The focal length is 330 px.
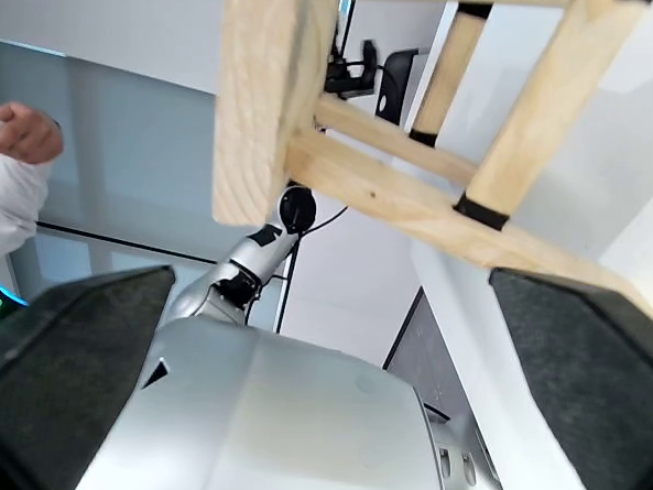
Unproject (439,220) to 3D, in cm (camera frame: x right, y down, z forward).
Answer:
(5.5, -1.2, 16.4)

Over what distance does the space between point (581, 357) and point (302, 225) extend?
0.447 m

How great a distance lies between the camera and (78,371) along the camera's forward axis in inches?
2.31

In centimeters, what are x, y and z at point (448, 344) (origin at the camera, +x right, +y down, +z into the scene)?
(13.9, 11.3, 37.8)

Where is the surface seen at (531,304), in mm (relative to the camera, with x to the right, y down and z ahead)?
(48, 14, 79)

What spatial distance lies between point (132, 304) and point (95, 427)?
0.025 metres

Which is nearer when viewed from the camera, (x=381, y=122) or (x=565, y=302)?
(x=565, y=302)

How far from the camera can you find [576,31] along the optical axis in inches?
5.33

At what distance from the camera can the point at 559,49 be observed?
0.140 meters

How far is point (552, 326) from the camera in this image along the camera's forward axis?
7.2cm

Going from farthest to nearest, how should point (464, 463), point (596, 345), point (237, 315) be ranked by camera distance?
point (237, 315), point (464, 463), point (596, 345)

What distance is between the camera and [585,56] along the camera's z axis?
0.138 metres

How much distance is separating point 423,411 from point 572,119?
0.255 meters

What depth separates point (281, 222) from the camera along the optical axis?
0.492 meters

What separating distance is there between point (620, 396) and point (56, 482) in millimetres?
97

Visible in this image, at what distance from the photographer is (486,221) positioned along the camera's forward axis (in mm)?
169

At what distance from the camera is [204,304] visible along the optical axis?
384 millimetres

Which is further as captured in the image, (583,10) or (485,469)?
(485,469)

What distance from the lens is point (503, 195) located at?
16.2cm

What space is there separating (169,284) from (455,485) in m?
0.292

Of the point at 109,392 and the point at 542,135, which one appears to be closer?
the point at 109,392

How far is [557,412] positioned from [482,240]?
106 mm

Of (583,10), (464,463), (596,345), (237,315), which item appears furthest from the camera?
(237,315)
